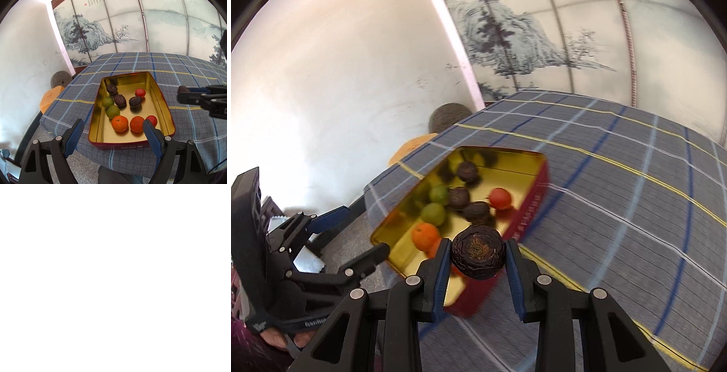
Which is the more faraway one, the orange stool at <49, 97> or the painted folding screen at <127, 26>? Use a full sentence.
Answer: Of the two, the orange stool at <49, 97> and the painted folding screen at <127, 26>, the farther is the painted folding screen.
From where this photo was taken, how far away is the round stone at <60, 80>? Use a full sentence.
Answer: In this image, the depth of the round stone at <60, 80> is roughly 142 cm.
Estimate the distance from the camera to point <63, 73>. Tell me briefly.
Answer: The distance between the lens and point <63, 73> is 147 cm.
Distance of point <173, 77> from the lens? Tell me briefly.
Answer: The camera's distance to point <173, 77> comes out to 32 cm.
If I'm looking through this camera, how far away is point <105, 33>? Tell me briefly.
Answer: The camera sees point <105, 33> at a depth of 107 cm.
